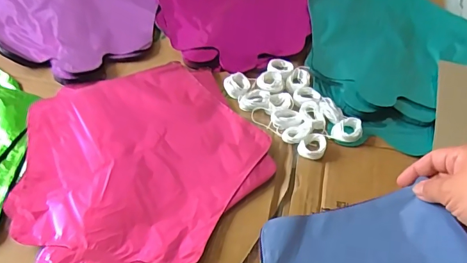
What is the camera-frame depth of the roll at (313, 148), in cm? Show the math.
Opposite edges: (297, 146), (326, 146)
Physical size across the view ≈ 3.0 cm
Apparent size = 326 − 297 = 29 px
Focal length ≈ 390 px
Depth = focal length × physical size ÷ apparent size = 390 × 3.0 ÷ 29 = 40.3 cm
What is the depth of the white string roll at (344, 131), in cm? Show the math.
Opposite edges: (330, 132), (362, 132)
Physical size across the view ≈ 3.5 cm
Apparent size = 362 − 330 = 32 px
Depth = focal length × physical size ÷ apparent size = 390 × 3.5 ÷ 32 = 42.7 cm
